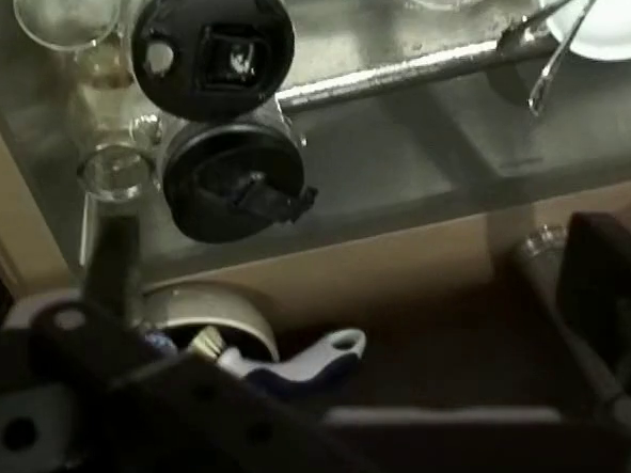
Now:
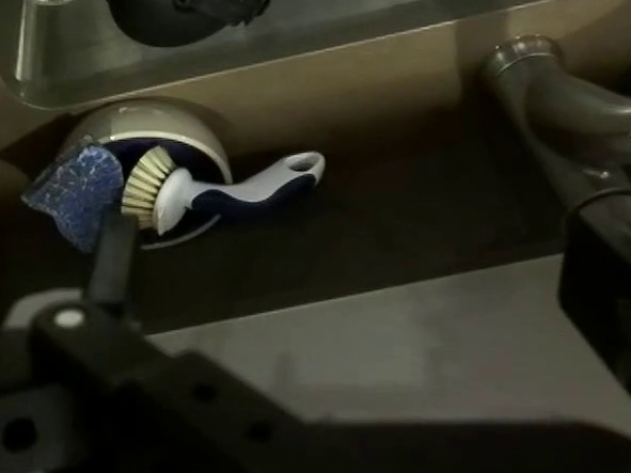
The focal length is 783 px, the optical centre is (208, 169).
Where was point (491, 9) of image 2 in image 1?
[519, 202]
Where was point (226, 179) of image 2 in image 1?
[274, 357]
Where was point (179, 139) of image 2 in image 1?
[229, 323]
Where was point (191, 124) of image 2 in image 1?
[240, 306]
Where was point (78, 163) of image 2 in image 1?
hidden
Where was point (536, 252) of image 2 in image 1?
hidden
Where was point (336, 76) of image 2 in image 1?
[375, 261]
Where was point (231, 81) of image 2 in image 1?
[277, 267]
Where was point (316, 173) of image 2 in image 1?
[358, 351]
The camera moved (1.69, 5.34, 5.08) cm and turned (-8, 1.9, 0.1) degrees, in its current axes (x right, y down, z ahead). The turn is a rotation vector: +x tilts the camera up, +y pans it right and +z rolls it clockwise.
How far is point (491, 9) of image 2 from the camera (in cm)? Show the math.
Match in image 1: (519, 202)
Lens distortion: small
Without the rotation = (519, 202) rotated by (8, -1.9, -0.1) degrees = (490, 92)
Shift in y = 92 - 9 = 83 px
Pixels from centre = 92 - 169 = -77 px
Depth = (focal length * move down - pixels from centre * move ahead) / shift = (783 * 5.34 - (-77) * 5.08) / 83 = (4181.22 - (-391.16)) / 83 = 4572.38 / 83 = 55.1 cm
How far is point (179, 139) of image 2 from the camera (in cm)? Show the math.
Match in image 1: (229, 323)
Lens distortion: small
Without the rotation = (229, 323) rotated by (8, -1.9, -0.1) degrees = (203, 212)
Shift in y = 212 - 139 = 73 px
Pixels from centre = 212 - 169 = 43 px
Depth = (focal length * move down - pixels from centre * move ahead) / shift = (783 * 5.34 - 43 * 5.08) / 73 = (4181.22 - 218.44) / 73 = 3962.78 / 73 = 54.3 cm
